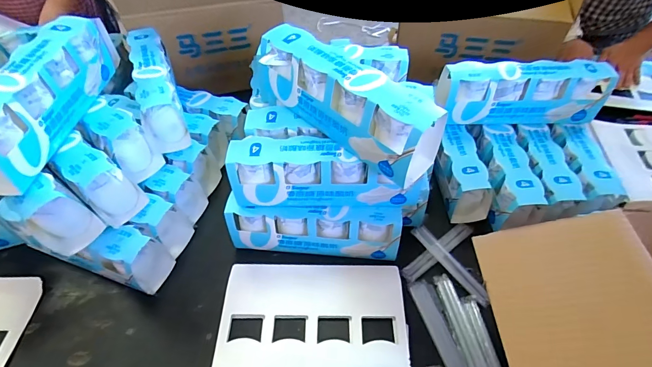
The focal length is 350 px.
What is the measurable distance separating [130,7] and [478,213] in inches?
29.03

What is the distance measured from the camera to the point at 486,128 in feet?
2.106

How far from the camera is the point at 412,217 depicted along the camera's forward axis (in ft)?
1.995

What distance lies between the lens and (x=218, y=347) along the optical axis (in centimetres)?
50.0

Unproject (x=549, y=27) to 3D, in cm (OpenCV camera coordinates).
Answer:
(42.2, -29.6, 67.1)

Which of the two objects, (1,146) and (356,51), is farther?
(356,51)

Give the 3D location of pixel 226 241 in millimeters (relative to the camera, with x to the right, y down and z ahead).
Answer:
(-173, 102, 616)

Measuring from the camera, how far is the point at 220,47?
2.514 feet

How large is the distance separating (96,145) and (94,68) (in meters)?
0.117

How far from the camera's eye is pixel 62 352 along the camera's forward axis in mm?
502

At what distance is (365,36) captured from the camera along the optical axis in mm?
2461

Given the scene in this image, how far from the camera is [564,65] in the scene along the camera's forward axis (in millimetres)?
583

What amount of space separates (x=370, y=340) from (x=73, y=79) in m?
0.562

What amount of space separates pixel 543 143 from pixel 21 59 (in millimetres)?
784

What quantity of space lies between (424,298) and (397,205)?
15.0 centimetres

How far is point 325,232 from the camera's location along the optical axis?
550 mm

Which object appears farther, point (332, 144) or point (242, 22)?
point (242, 22)

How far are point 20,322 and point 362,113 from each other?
59.1 cm

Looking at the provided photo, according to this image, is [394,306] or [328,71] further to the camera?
[394,306]

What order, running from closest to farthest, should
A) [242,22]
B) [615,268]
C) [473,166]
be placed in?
[615,268] → [473,166] → [242,22]

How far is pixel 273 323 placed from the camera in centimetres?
52.4

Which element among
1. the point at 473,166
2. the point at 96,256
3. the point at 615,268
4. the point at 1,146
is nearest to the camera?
the point at 615,268

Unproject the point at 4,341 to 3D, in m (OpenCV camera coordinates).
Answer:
(-0.468, 0.229, 0.515)
